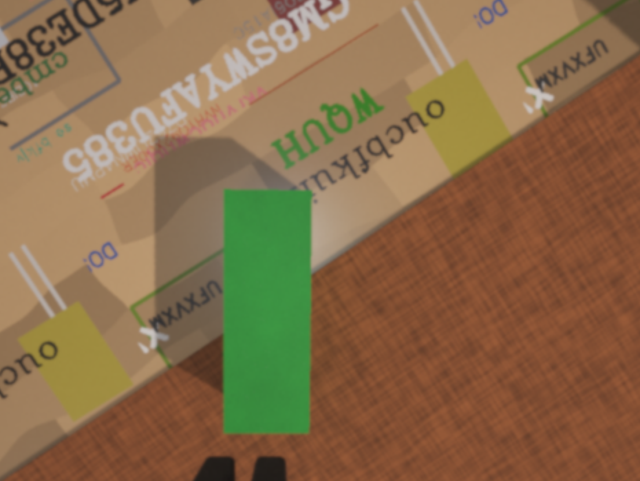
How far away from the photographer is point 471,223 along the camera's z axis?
0.846ft

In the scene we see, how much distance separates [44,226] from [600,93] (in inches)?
11.91

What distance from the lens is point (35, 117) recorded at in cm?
24.6

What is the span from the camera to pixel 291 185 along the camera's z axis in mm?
254

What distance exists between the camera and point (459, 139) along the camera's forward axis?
0.846 ft

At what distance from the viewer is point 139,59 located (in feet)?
0.813

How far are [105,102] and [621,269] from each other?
0.289 m

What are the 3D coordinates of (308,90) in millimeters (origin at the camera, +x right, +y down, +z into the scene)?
(-6, -79, 253)

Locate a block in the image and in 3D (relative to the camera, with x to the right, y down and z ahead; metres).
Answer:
(267, 312), at (-0.024, 0.032, 0.214)

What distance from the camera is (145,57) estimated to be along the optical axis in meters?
0.248

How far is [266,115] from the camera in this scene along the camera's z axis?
0.252m

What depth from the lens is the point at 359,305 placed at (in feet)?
0.841

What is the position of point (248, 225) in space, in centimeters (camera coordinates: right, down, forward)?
(-3.2, -0.7, 21.2)
